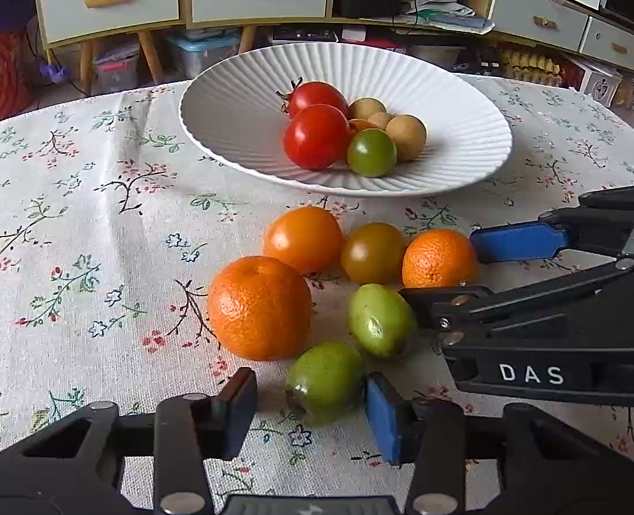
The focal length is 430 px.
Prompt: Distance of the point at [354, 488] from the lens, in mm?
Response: 139 mm

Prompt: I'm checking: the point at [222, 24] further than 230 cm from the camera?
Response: no

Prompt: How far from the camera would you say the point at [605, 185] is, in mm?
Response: 314 mm

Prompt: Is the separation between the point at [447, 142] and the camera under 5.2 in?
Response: no

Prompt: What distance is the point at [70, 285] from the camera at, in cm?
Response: 19.2 cm

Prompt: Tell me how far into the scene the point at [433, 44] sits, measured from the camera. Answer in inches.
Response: 47.9 in

